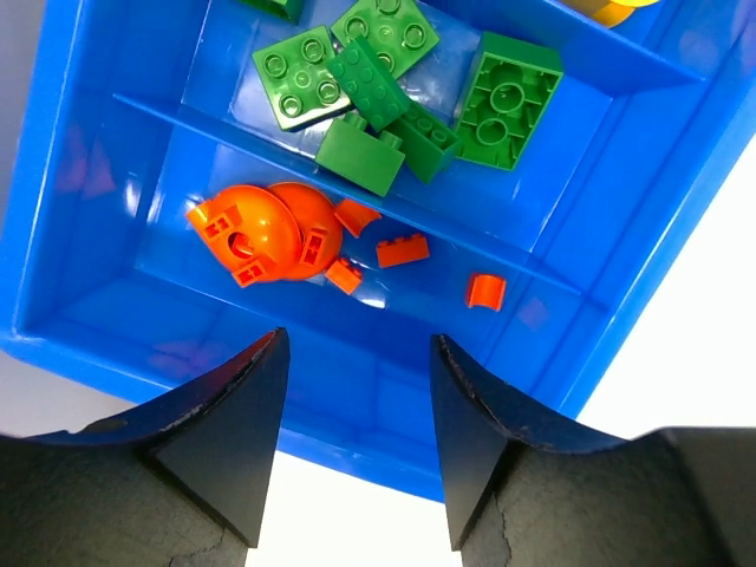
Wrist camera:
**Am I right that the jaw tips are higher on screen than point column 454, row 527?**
Yes.

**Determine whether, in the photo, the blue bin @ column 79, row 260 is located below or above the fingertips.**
In the photo, the blue bin @ column 79, row 260 is above the fingertips.

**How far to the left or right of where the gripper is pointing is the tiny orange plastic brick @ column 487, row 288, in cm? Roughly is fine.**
6 cm right.

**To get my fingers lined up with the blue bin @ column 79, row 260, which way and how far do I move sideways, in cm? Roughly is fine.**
It's 10 cm left.

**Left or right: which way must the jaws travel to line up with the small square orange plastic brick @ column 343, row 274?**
The small square orange plastic brick @ column 343, row 274? left.

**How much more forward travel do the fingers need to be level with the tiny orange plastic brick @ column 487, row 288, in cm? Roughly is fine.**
Still 6 cm.

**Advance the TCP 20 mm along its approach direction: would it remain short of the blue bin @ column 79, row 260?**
Yes

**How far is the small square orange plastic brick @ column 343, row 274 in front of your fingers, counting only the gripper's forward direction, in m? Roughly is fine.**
0.06 m from the fingertips.

